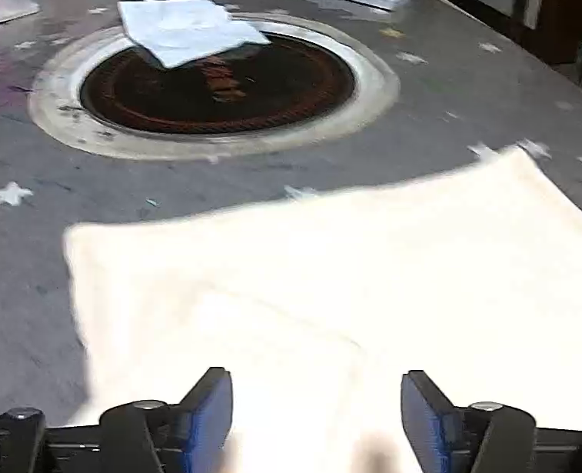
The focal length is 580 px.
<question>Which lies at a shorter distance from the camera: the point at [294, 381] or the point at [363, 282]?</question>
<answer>point at [294, 381]</answer>
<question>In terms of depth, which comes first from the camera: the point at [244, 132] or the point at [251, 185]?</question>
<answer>point at [251, 185]</answer>
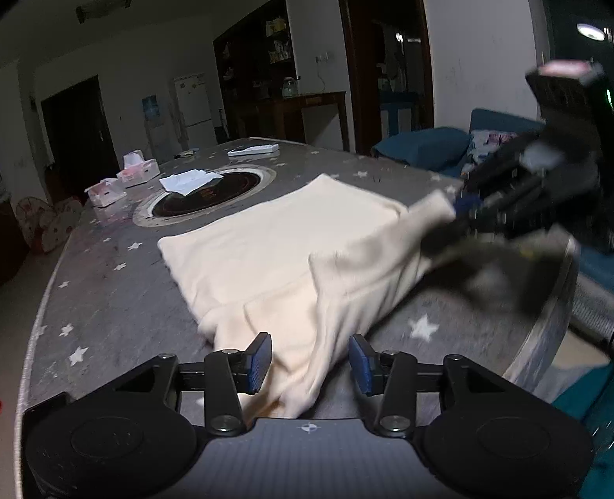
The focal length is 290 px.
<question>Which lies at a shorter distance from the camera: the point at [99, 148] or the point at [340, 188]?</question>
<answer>point at [340, 188]</answer>
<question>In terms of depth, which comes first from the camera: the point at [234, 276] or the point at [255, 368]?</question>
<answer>point at [255, 368]</answer>
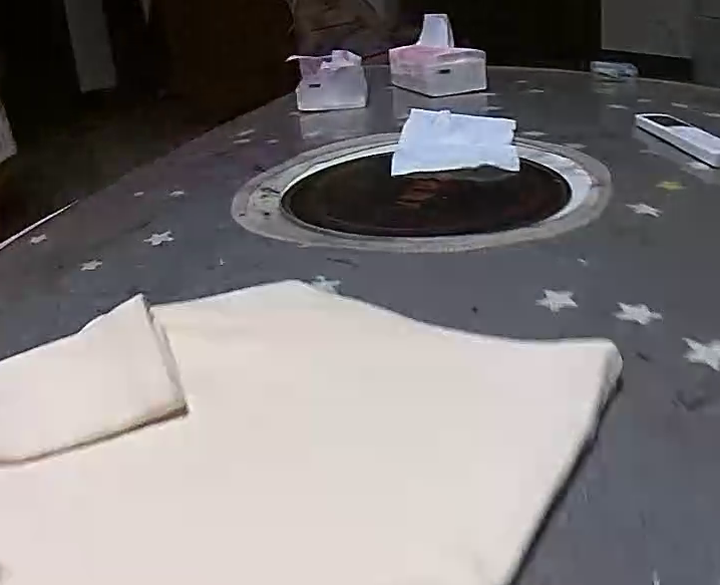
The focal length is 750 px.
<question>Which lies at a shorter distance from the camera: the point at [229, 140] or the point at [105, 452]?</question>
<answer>point at [105, 452]</answer>
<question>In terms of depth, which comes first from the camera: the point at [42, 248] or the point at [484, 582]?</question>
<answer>point at [484, 582]</answer>
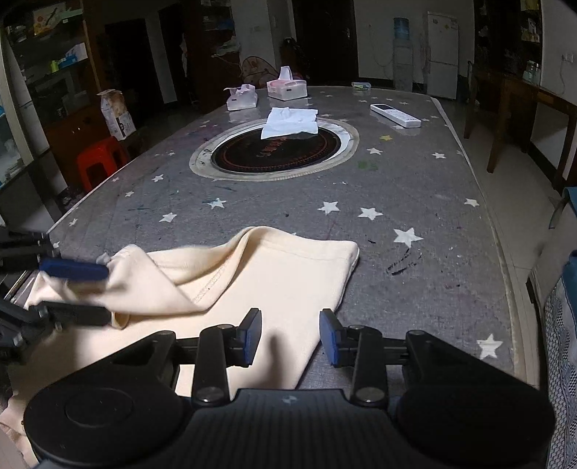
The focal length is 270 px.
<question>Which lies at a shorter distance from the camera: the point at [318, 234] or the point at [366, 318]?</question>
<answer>point at [366, 318]</answer>
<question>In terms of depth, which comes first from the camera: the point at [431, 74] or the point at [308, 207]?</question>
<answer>point at [308, 207]</answer>
